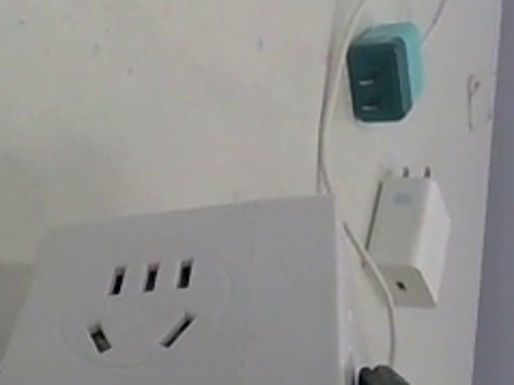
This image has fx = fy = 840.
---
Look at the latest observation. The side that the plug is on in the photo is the right.
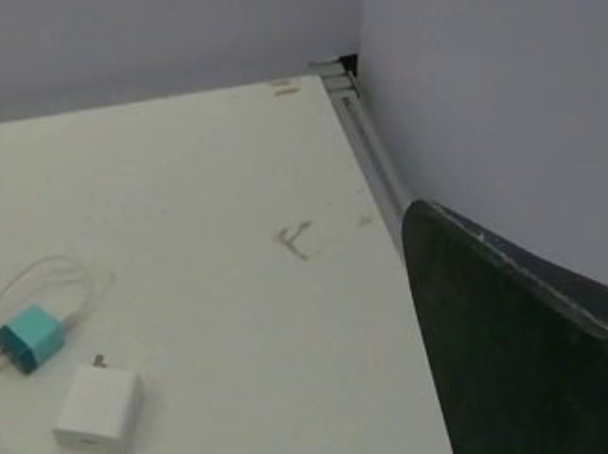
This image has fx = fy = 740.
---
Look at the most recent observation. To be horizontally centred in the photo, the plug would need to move right.
